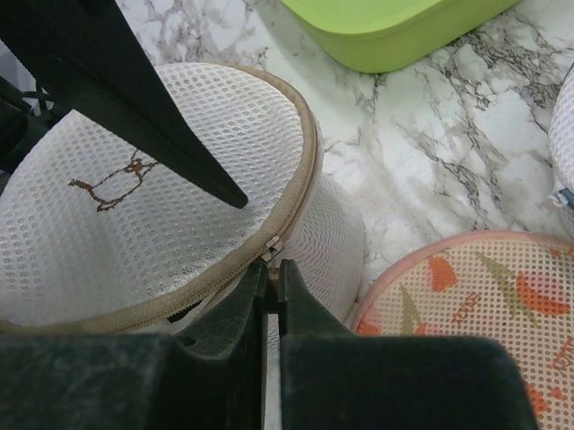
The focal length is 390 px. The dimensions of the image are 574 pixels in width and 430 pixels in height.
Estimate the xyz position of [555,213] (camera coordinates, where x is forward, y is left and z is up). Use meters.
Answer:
(0.267, -0.188, 0.001)

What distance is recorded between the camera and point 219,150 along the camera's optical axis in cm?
15.9

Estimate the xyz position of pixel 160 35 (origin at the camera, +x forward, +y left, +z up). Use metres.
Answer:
(0.471, 0.154, 0.218)

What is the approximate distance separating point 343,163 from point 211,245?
217mm

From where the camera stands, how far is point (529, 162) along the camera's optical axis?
0.933 feet

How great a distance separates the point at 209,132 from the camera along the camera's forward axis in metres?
0.166

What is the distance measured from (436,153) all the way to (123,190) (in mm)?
243

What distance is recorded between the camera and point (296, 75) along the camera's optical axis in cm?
38.2

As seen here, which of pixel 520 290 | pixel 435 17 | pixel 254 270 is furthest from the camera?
pixel 435 17

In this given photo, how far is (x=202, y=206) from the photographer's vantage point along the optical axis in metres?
0.145

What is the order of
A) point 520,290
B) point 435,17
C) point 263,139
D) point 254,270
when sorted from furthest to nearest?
point 435,17 → point 520,290 → point 263,139 → point 254,270

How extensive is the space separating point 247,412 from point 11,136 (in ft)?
1.348

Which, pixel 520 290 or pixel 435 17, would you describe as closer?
pixel 520 290

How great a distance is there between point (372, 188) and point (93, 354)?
298 millimetres

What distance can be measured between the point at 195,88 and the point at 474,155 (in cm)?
22.3

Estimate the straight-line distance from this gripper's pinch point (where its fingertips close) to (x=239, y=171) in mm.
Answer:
39

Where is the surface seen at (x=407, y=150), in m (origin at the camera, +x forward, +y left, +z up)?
(0.318, -0.099, 0.053)

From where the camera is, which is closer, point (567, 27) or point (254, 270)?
point (254, 270)

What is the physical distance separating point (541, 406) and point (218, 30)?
1.463ft

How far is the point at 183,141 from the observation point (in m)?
0.107

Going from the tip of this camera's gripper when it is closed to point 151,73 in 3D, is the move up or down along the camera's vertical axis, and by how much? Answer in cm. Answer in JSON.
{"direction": "up", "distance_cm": 5.4}

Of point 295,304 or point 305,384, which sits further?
point 295,304

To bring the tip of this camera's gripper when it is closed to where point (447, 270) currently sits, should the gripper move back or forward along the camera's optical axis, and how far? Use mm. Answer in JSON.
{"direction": "forward", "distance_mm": 86}

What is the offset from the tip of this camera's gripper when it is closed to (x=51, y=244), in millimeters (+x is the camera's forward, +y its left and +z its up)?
(6, 89, 8)

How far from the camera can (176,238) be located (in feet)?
0.460

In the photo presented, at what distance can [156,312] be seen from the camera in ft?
0.428

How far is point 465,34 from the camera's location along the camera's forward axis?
0.339 meters
